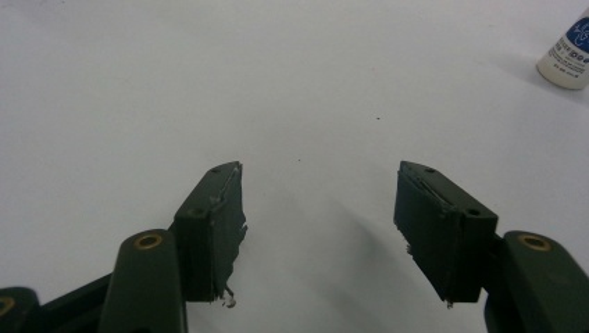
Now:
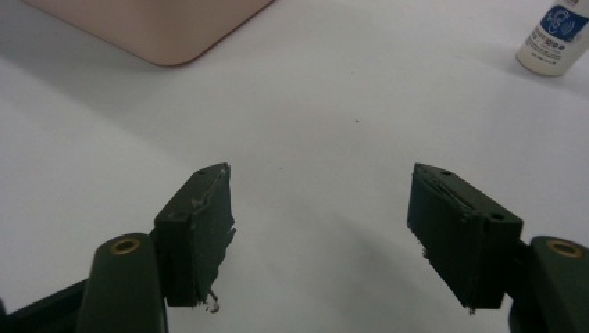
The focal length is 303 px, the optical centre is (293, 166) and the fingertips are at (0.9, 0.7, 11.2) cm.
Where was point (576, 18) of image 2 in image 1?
out of view
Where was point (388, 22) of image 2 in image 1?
[406, 24]
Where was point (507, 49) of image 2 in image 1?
[528, 59]
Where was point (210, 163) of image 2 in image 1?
[220, 160]
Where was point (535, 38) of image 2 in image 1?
[559, 49]
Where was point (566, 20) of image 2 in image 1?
out of view
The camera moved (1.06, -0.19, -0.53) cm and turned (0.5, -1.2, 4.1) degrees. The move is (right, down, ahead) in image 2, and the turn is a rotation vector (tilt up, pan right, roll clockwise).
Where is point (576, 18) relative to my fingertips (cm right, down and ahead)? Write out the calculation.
In image 1: out of view, so can't triangulate
Depth ≈ 16.2 cm
Right of the camera = (x - centre x) × depth / focal length = (576 - 293) × 16.2 / 303 = 15.1 cm
Down from the camera = (y - centre y) × depth / focal length = (18 - 166) × 16.2 / 303 = -7.9 cm
From the fingertips = (right, down, depth) - fingertips = (15.1, -7.9, 16.2) - (0.9, 0.7, 11.2) = (14.2, -8.6, 5.0) cm
Between the fingers? no
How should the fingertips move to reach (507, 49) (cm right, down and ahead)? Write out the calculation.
In image 1: (528, 59)
Lens distortion: small
Without the rotation = (528, 59) rotated by (-0.5, 1.2, -4.1) degrees = (529, 43)
Parallax in x = 529 - 507 = 22 px
Pixels from centre = 529 - 293 = 236 px
Depth = (focal length × move right - pixels from centre × move ahead) / parallax = (303 × 1.06 - 236 × (-0.53)) / 22 = (321.18 - (-125.08)) / 22 = 446.26 / 22 = 20.3 cm
Right of the camera ≈ 14.5 cm
Down from the camera ≈ -7.9 cm
From the fingertips = (right, down, depth) - fingertips = (14.5, -7.9, 20.3) - (0.9, 0.7, 11.2) = (13.6, -8.6, 9.1) cm
Between the fingers? no
